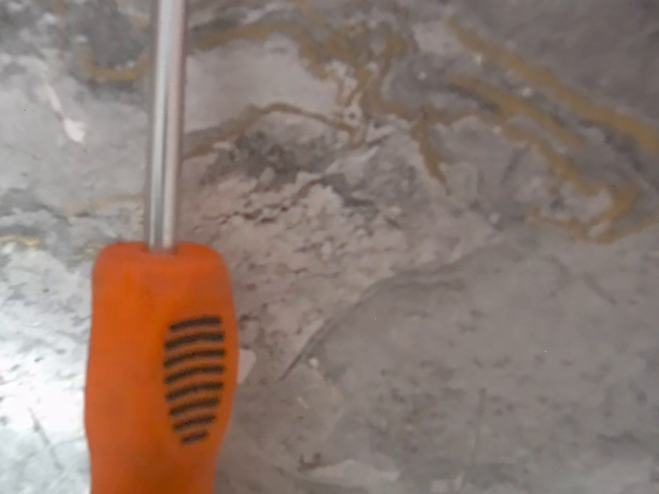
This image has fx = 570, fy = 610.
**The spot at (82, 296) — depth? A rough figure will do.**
Estimated at 9 cm.

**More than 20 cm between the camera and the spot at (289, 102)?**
no

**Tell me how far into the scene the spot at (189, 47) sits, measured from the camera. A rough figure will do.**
The depth is 8 cm.

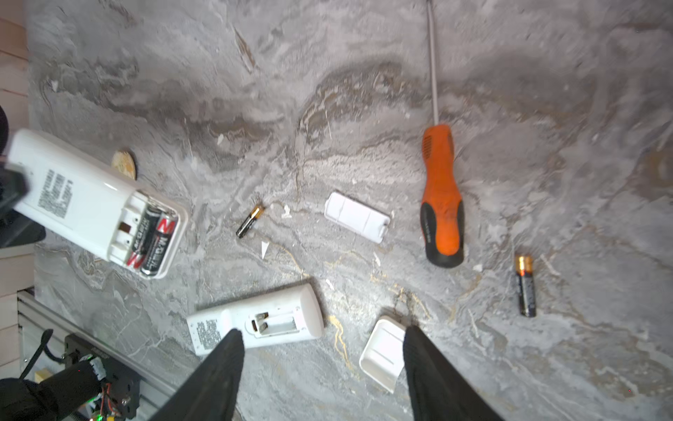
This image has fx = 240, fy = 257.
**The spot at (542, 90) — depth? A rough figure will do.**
Estimated at 17 cm.

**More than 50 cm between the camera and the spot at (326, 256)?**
no

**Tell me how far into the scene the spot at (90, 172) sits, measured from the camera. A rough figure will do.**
The depth is 16 cm.

